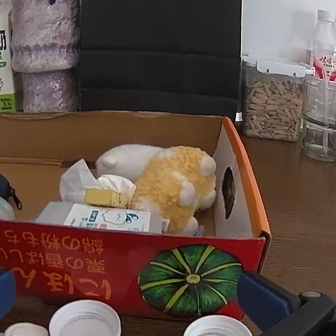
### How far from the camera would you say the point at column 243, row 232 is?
about 20.8cm

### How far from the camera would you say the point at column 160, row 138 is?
about 38.5cm

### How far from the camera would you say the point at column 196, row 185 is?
about 28.4cm

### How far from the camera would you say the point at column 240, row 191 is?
about 24.4cm

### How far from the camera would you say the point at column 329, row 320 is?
about 7.9cm

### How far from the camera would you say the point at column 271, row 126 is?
about 52.9cm

